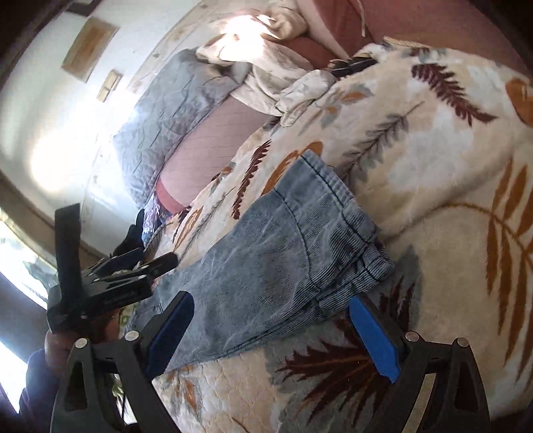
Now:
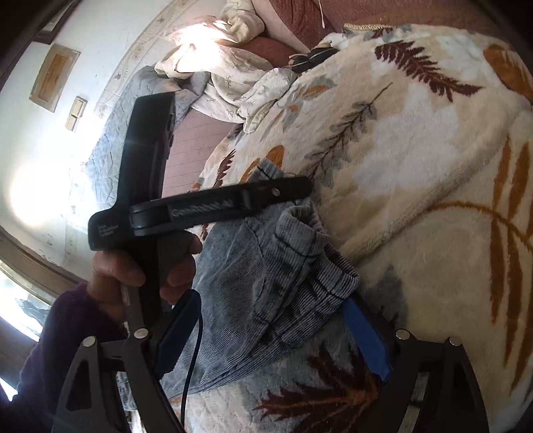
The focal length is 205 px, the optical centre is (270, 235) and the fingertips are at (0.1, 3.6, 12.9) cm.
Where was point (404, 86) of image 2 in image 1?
[433, 106]
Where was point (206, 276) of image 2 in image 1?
[239, 249]
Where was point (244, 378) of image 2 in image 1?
[272, 340]
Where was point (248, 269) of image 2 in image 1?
[285, 244]
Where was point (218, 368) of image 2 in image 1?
[246, 333]
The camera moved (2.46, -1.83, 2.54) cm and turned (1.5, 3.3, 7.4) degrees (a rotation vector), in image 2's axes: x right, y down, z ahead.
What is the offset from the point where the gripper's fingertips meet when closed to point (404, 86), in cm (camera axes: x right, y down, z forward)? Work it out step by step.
Same point in image 1: (433, 106)
Lens distortion: too large to triangulate
Estimated depth ≈ 12.8 cm
Right of the camera ≈ 13.2 cm
Down from the camera ≈ -14.6 cm
From the fingertips = (right, down, depth) − fingertips = (13.2, -14.6, 12.8) − (0.1, 3.6, 12.9) = (13.1, -18.2, -0.1) cm
Between the fingers? no
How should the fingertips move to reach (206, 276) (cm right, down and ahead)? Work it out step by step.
Same point in image 1: (239, 249)
Lens distortion: too large to triangulate
Estimated depth ≈ 23.0 cm
Right of the camera ≈ -7.5 cm
Down from the camera ≈ 4.9 cm
From the fingertips = (right, down, depth) − fingertips = (-7.5, 4.9, 23.0) − (0.1, 3.6, 12.9) = (-7.6, 1.3, 10.1) cm
Between the fingers? no
